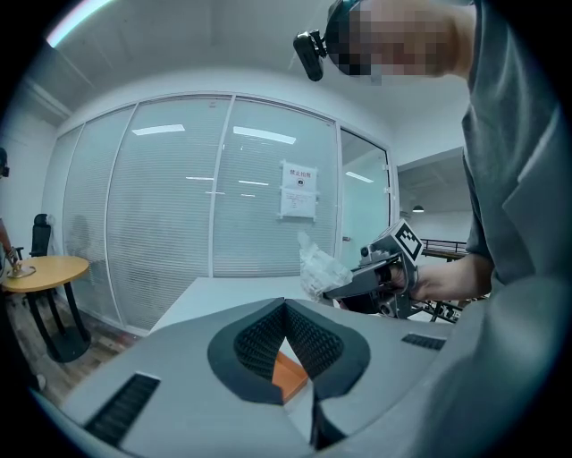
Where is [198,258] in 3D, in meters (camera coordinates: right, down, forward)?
(-0.677, 0.226, 0.914)

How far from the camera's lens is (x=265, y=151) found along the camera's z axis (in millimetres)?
1034

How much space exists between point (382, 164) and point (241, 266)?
2128 mm

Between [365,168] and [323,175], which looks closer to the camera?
[323,175]

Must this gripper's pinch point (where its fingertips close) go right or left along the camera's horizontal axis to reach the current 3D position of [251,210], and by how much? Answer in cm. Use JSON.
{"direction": "left", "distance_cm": 28.5}

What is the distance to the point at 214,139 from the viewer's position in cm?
90.9

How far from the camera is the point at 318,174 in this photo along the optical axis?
1175 millimetres

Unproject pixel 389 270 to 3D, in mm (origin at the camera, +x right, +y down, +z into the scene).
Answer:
(152, 61, 168)

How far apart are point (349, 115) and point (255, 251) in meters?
1.88

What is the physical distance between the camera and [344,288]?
15.6 cm

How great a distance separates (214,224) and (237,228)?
17.4cm

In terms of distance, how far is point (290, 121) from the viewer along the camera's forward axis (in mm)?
1087

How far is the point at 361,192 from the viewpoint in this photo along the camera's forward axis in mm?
1392

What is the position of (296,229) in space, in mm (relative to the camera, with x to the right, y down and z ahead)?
(76, -1, 1129)

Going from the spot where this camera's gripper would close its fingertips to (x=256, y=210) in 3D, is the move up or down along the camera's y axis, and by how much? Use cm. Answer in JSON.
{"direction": "up", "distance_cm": 20.1}

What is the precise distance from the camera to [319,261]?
150 mm

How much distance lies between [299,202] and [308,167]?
13.35 inches

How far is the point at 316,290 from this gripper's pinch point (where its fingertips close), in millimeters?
51

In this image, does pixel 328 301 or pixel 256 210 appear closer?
pixel 328 301

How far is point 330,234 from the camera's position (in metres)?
1.23

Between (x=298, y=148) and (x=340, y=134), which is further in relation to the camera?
(x=340, y=134)

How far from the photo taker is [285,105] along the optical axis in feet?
3.44

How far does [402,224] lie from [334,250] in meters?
1.11

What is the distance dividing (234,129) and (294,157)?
0.58 m

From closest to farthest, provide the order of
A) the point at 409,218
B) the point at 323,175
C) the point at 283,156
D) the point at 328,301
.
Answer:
the point at 328,301 → the point at 283,156 → the point at 323,175 → the point at 409,218

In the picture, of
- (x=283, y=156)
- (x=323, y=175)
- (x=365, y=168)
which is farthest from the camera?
(x=365, y=168)

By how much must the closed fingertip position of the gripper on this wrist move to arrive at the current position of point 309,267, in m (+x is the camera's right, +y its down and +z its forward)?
(0.018, -0.010, 0.042)
